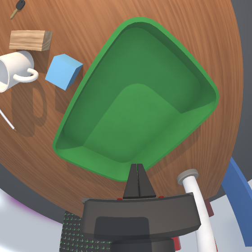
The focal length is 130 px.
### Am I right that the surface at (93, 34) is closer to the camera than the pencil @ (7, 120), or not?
Yes.

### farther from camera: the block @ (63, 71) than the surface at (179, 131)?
No.

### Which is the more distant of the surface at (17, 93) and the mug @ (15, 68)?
The surface at (17, 93).

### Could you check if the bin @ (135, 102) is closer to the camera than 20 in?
Yes.

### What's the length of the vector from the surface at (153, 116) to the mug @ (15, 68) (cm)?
29.6 cm.

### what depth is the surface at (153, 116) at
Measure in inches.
11.4 in.

